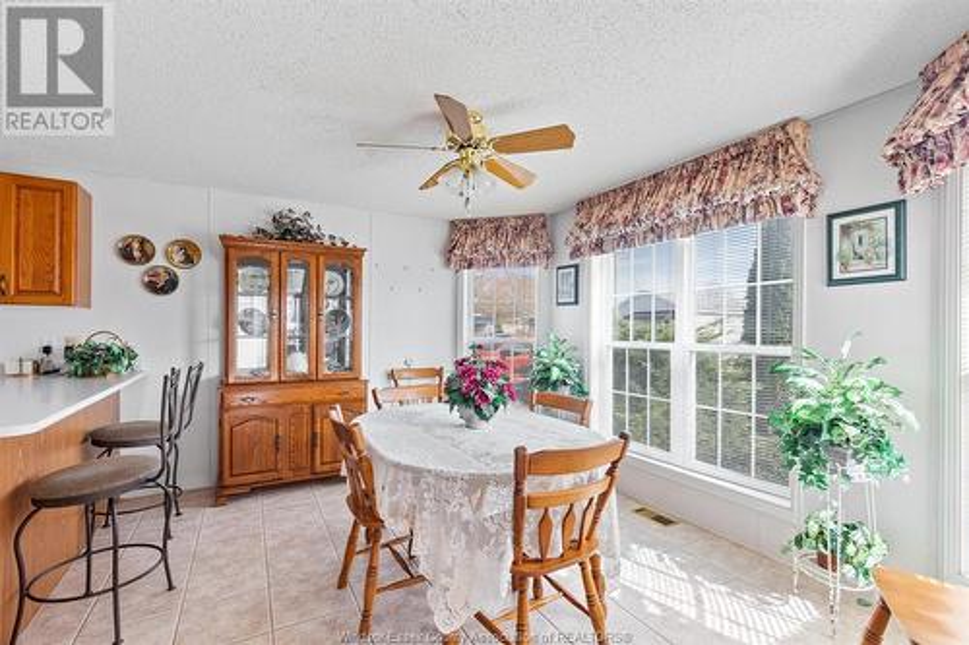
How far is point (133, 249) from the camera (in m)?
3.420
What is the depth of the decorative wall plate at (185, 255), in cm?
356.4
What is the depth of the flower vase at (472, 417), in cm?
228.1
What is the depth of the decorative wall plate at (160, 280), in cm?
348.8
